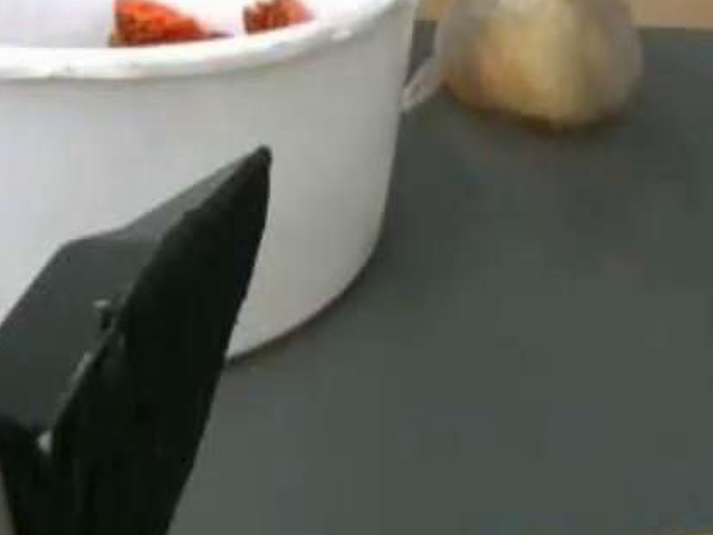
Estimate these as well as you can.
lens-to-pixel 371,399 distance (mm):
280
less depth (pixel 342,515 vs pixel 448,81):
pixel 342,515
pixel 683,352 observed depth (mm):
292
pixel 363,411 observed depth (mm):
275
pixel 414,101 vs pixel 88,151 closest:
pixel 88,151
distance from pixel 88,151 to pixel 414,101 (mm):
243
